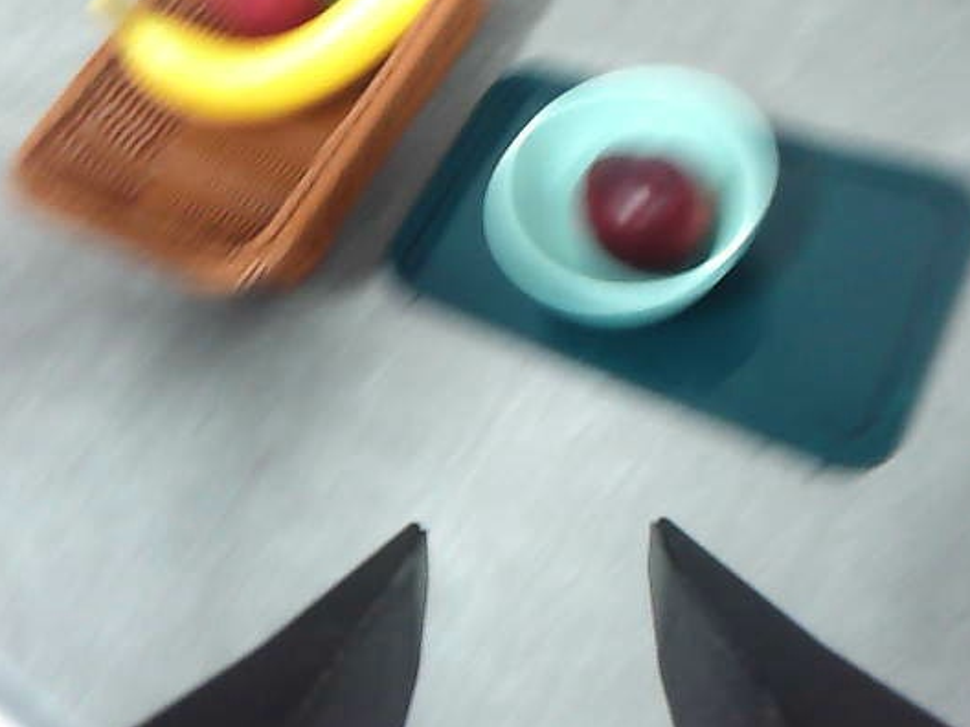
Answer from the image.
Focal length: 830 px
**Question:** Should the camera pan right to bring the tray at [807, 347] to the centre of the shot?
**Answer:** Yes.

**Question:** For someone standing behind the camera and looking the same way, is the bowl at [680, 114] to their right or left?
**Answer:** Right.

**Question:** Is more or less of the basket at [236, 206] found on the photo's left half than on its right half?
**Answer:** More.

